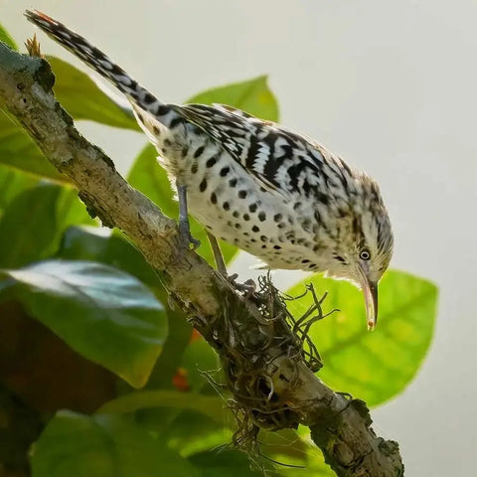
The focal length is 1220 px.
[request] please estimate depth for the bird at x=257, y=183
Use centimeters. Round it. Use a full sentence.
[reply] Looking through the camera, the bird at x=257, y=183 is about 46 centimeters away.
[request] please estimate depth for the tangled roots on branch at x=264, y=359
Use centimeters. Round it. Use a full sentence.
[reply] Looking through the camera, the tangled roots on branch at x=264, y=359 is about 44 centimeters away.
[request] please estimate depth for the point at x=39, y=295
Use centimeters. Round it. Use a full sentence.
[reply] Looking through the camera, the point at x=39, y=295 is about 49 centimeters away.
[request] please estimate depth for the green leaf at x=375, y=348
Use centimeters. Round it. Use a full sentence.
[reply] Looking through the camera, the green leaf at x=375, y=348 is about 55 centimeters away.
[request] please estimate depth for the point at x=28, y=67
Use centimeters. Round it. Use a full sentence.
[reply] Looking through the camera, the point at x=28, y=67 is about 40 centimeters away.
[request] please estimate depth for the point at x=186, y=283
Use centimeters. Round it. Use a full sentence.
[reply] Looking through the camera, the point at x=186, y=283 is about 43 centimeters away.
